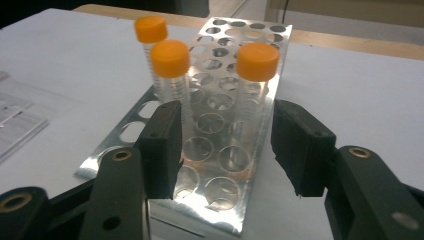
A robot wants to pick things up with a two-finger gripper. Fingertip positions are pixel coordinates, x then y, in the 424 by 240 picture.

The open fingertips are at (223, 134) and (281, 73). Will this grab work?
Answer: Yes

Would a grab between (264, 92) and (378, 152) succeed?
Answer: No

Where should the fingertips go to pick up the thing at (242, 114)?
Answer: [[216, 94], [290, 102]]

